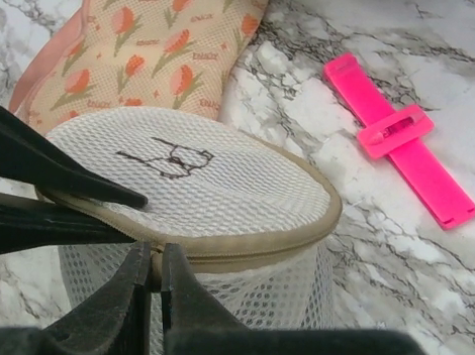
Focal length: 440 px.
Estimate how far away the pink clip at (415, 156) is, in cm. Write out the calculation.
Real size ≈ 15.6 cm
Endpoints: (333, 59), (468, 219)
Size in the image = √((468 - 333)² + (219 - 59)²) = 209 px
Depth = focal length · real size / size in the image = 440 · 15.6 / 209 = 32.8 cm
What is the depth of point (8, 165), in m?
0.135
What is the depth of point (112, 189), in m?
0.159
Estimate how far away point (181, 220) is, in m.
0.165
